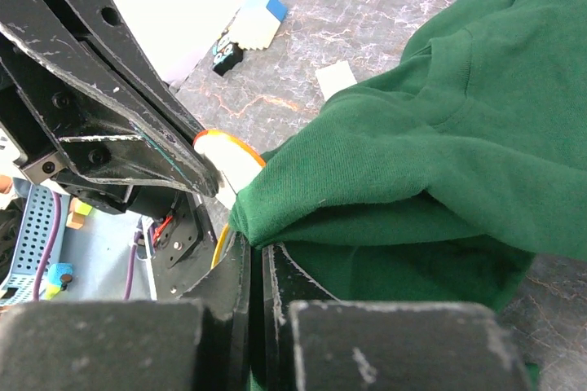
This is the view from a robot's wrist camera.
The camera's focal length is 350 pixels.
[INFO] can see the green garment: yes
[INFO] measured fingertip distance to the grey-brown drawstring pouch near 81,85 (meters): not in this picture
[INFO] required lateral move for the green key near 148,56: not in view
